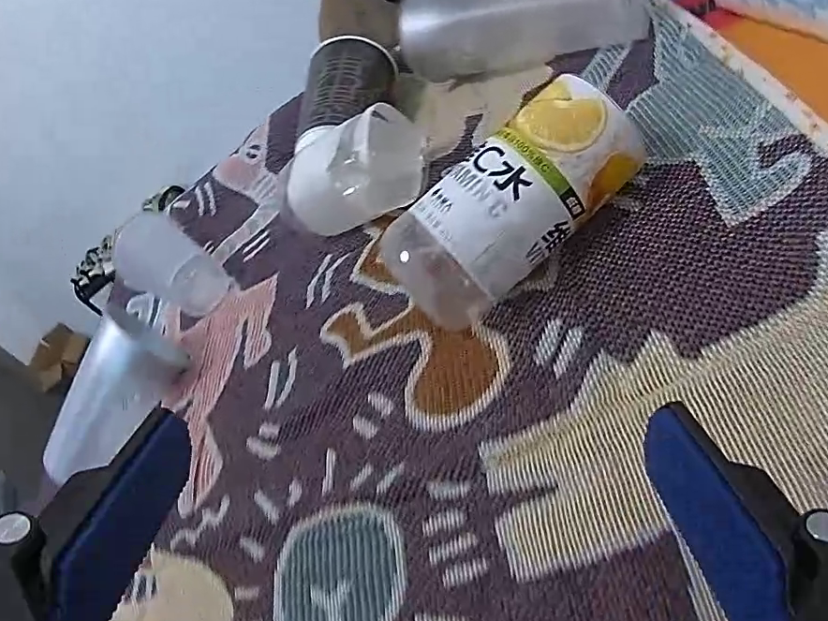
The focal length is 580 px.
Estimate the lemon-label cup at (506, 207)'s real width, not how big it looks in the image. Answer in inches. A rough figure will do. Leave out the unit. 2
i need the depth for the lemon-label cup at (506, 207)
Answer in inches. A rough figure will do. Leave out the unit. 10
